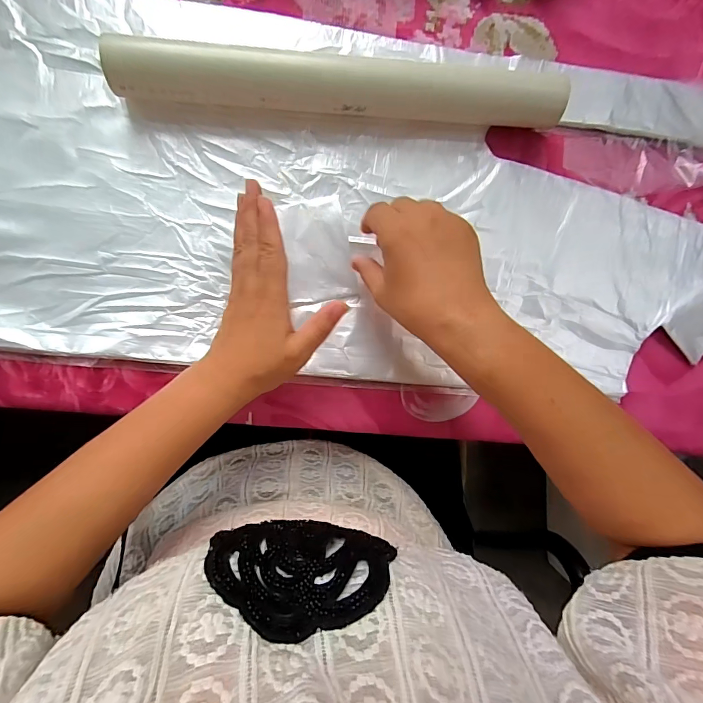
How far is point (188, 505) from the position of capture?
0.36 metres

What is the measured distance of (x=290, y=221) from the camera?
32.3 centimetres

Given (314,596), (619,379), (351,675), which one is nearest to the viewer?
(351,675)

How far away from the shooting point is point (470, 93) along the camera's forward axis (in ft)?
1.05

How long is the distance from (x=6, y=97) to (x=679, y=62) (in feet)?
1.92

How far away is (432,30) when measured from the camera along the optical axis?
0.34 metres

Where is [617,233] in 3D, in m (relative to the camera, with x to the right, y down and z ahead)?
(0.246, -0.109, 0.353)

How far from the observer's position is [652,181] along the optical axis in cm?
35.5

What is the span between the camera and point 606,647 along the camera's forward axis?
190 mm

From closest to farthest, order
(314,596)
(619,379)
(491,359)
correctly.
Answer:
(314,596)
(491,359)
(619,379)

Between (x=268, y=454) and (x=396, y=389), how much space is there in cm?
15.0

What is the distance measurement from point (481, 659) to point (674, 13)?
0.55 m

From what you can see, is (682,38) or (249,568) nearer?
(249,568)

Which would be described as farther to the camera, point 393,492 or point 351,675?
point 393,492

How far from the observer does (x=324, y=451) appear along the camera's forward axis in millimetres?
392

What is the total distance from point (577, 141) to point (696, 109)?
0.10 metres

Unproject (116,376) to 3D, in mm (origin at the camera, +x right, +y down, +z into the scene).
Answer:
(-200, 21, 324)

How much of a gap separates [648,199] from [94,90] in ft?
1.61

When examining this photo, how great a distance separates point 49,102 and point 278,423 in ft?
1.03

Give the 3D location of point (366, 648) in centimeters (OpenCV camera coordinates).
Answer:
(0.7, 13.8, 17.7)

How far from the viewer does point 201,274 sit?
1.050 ft

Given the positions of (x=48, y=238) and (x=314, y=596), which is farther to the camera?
(x=48, y=238)

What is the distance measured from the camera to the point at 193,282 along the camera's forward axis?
1.047ft
